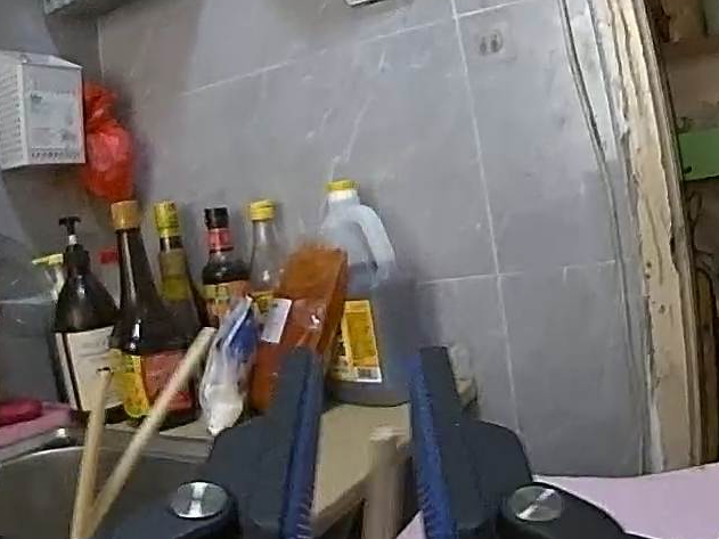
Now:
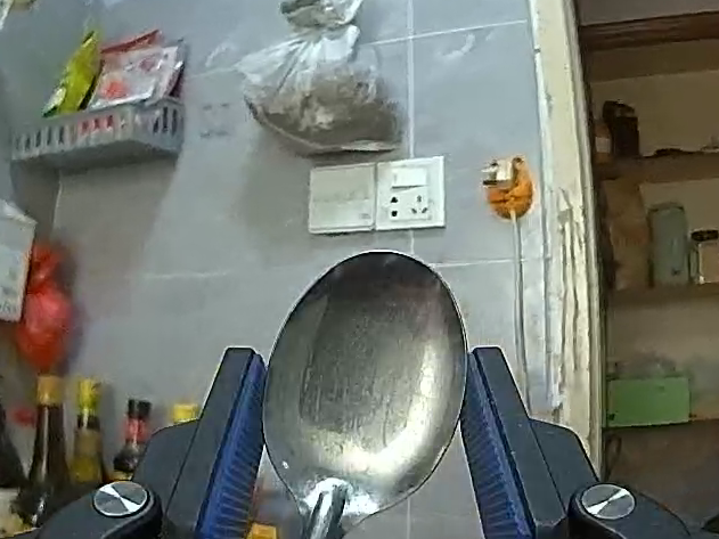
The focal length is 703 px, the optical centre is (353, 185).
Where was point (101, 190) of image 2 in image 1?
[139, 20]
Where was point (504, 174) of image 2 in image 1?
out of view
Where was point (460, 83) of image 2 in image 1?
out of view
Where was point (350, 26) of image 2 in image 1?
out of view
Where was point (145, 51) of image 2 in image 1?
out of view
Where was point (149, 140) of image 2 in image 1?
out of view
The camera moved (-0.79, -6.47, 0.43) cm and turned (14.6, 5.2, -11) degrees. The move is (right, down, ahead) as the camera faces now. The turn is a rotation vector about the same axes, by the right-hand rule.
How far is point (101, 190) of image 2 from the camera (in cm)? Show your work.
In image 1: (139, 20)
Lens distortion: too large to triangulate
Estimated depth ~ 102.7 cm
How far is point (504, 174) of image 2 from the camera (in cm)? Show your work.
In image 1: out of view, so can't triangulate
Estimated depth ~ 77.7 cm
